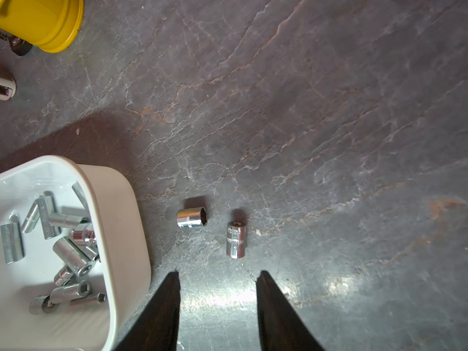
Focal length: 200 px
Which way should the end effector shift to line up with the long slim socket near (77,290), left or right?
left
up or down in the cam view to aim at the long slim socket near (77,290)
down
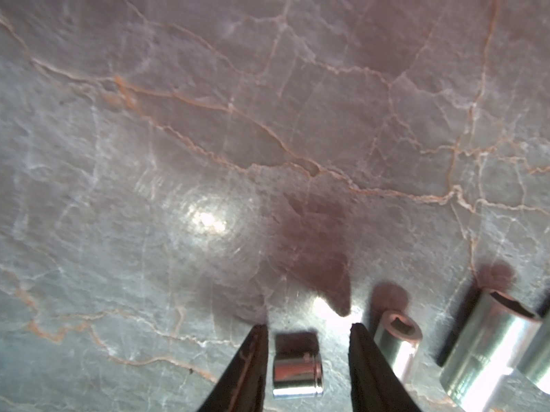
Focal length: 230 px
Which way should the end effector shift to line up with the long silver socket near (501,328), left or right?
right
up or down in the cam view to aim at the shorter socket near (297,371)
down
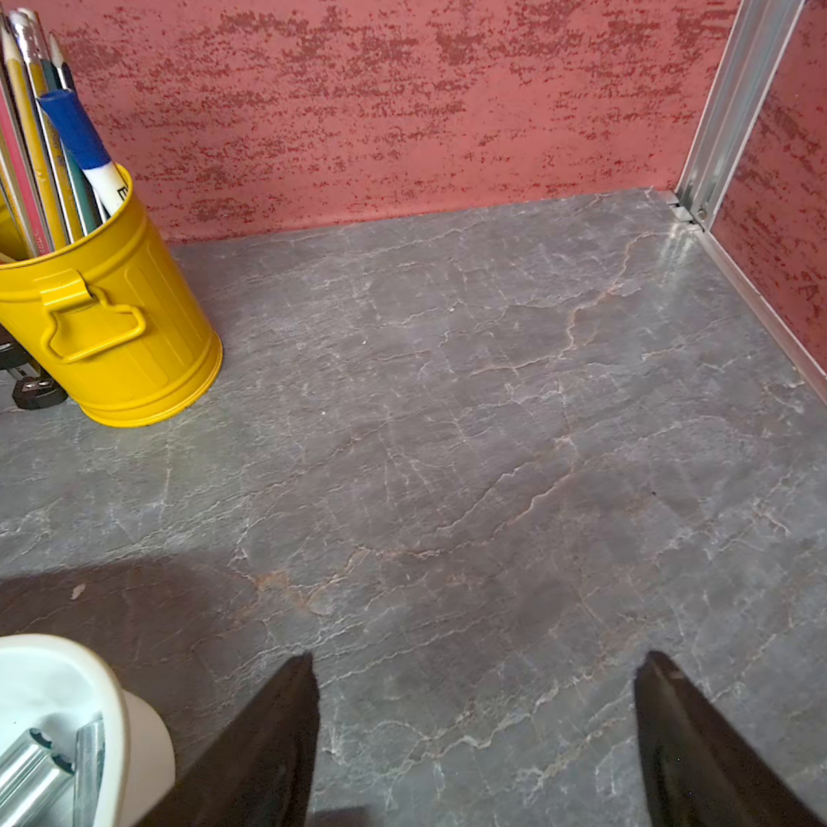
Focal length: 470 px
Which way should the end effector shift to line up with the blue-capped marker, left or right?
left
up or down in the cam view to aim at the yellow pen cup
up
